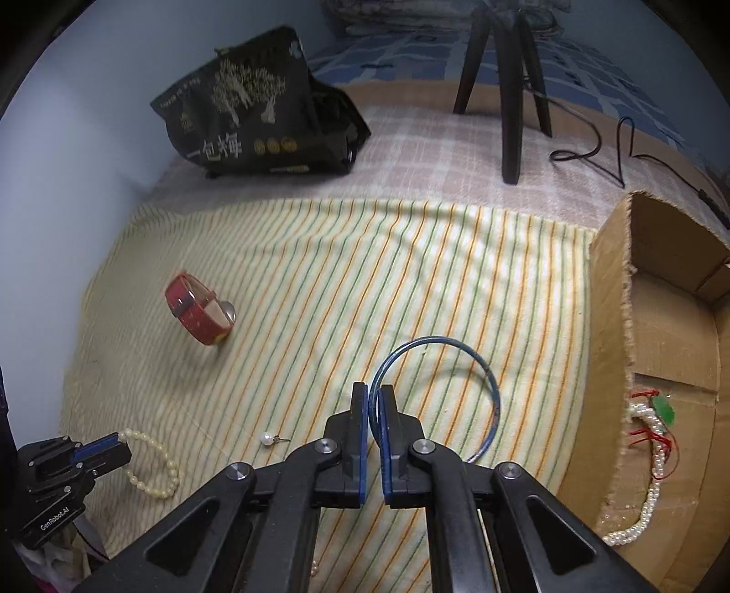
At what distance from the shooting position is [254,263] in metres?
0.211

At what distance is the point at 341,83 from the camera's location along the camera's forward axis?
0.363 m

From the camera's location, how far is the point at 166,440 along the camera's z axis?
0.173 m

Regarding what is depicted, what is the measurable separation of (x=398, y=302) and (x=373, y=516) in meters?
0.126

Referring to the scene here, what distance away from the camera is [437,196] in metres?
0.197

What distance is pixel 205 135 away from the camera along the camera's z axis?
0.227 metres

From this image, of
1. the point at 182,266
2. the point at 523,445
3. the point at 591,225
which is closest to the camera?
the point at 523,445

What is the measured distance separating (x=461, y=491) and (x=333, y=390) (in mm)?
110

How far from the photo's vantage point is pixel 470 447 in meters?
0.129

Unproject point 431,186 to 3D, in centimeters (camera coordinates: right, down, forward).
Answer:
(5.2, -10.4, 20.2)

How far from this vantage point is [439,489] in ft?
0.197

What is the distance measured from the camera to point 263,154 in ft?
0.749

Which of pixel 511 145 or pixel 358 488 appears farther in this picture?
pixel 511 145

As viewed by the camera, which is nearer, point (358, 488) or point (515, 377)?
point (358, 488)

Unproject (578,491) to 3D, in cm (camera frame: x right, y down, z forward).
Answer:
(9.4, 7.7, 7.9)

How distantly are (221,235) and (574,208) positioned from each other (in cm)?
31.6

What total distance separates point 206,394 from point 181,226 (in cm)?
20.5
